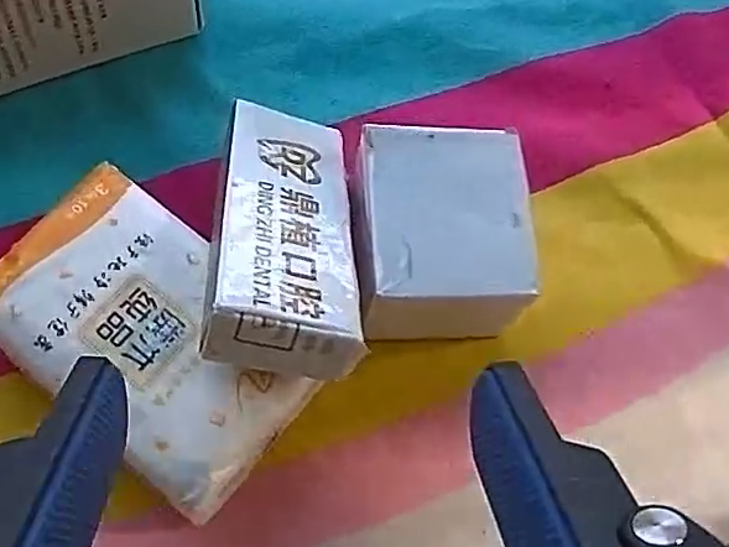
Does the orange-and-white tissue pack at (149, 347) have to move left or right to be centred horizontally in the picture?
right
Does the white dental-branded pack at (285, 248) measure more than 13 millimetres in width? Write 1 for yes and 0 for no.
1
hey, in this photo is the orange-and-white tissue pack at (149, 347) on the left or right side of the white dental-branded pack at (285, 248)?
left
I'm trying to figure out the layout here. Is the plain grey box at (446, 229) on the left or the right of the orange-and-white tissue pack at (149, 347) in the photo?
right
To put the orange-and-white tissue pack at (149, 347) at the white dental-branded pack at (285, 248), which way in the frame must it move? Answer with up or down.
up
